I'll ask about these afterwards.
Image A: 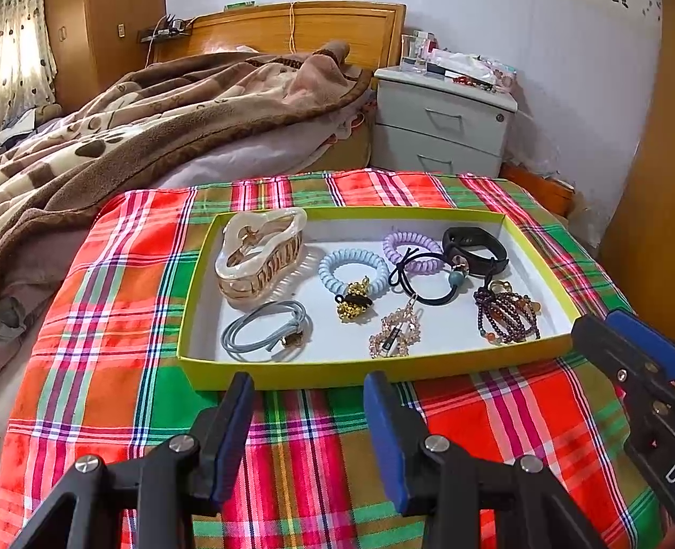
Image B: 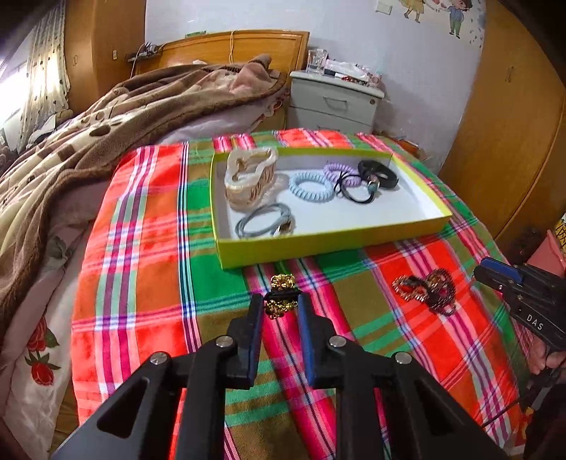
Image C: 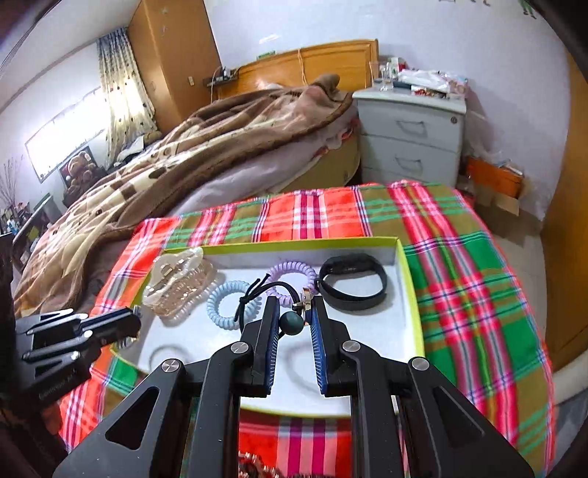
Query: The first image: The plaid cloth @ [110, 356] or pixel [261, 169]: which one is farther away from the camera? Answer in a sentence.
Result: Of the plaid cloth @ [110, 356] and pixel [261, 169], the one farther from the camera is pixel [261, 169].
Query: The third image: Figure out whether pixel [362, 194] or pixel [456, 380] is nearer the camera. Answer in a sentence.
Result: Depth-wise, of pixel [456, 380] and pixel [362, 194], the nearer is pixel [456, 380].
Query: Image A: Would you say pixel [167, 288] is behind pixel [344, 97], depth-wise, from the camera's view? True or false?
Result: False
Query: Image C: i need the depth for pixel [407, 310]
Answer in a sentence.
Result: Relative to the camera, pixel [407, 310] sits at a depth of 162 millimetres.
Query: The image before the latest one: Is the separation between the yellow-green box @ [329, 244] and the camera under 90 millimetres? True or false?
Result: False
